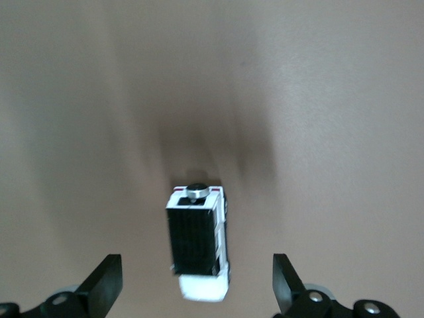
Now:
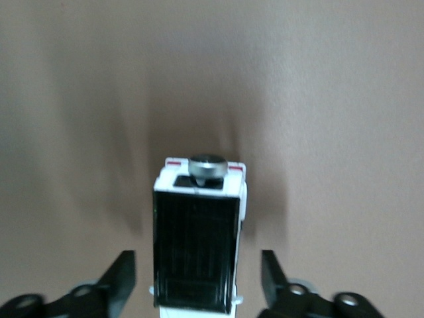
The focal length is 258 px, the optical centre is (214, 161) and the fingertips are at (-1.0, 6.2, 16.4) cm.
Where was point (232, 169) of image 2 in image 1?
[213, 190]
